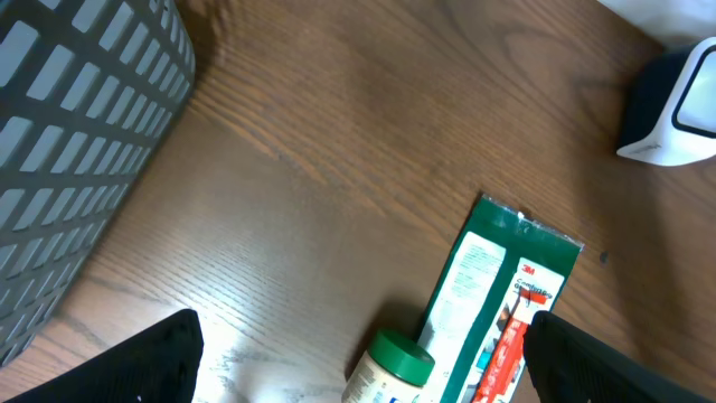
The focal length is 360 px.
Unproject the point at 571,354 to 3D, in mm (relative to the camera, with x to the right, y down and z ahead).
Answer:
(43, 31, 74)

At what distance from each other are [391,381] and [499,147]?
27.6 centimetres

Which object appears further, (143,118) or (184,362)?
(143,118)

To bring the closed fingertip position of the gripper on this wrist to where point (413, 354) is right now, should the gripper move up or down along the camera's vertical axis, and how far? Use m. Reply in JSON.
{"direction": "down", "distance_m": 0.113}

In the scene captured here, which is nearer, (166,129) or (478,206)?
(166,129)

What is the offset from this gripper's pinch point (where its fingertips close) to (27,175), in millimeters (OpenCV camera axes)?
(-170, -47, 89)

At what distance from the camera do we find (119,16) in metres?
0.186

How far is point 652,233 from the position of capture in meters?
0.448

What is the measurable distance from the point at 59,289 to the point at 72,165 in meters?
0.174

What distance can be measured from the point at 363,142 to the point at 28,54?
11.18 inches

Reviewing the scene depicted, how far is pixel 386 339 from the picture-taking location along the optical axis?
0.351m

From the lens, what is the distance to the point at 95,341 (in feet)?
1.173

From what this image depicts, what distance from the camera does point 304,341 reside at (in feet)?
1.270

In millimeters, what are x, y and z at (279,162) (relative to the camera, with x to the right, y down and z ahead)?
(-85, -41, 381)

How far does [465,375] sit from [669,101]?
359 millimetres

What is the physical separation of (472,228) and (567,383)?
0.340m

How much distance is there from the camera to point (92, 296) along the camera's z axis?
0.357 meters

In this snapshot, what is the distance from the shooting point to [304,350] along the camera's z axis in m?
0.387

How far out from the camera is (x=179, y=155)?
0.367 m

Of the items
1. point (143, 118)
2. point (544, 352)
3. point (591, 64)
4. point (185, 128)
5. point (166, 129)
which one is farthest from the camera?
point (591, 64)

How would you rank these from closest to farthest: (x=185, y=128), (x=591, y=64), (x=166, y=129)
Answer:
1. (x=166, y=129)
2. (x=185, y=128)
3. (x=591, y=64)

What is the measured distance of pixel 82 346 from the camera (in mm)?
356

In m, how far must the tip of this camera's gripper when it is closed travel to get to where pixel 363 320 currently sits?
0.315

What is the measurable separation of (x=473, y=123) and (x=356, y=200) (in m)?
0.160

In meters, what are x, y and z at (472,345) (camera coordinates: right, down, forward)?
(0.125, 0.159, 0.401)

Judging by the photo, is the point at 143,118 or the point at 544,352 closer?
the point at 544,352

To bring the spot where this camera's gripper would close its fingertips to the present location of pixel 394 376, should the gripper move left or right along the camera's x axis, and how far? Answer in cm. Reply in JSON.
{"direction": "right", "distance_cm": 3.3}
